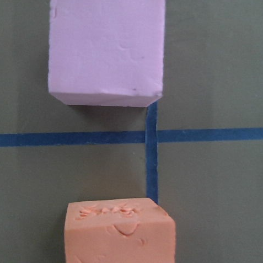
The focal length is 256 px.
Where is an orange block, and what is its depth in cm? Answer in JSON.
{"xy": [119, 232], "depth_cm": 13.5}
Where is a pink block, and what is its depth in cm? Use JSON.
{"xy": [106, 51], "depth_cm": 13.8}
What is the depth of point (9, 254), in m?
0.191
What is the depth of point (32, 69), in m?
0.192
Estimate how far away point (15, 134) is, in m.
0.191
